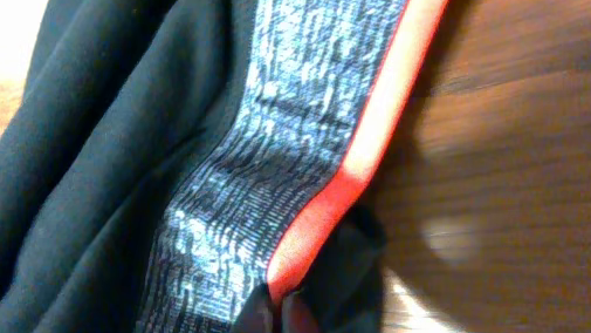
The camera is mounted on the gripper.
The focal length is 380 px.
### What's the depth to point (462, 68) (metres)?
approx. 0.110m

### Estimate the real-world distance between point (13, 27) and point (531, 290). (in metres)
approx. 0.384m

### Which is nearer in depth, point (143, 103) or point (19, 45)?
point (143, 103)

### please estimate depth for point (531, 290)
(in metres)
approx. 0.097m

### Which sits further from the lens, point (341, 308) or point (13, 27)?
point (13, 27)

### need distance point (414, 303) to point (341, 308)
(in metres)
approx. 0.022m

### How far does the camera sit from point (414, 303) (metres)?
approx. 0.112m

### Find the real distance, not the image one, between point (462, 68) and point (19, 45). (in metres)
approx. 0.330m

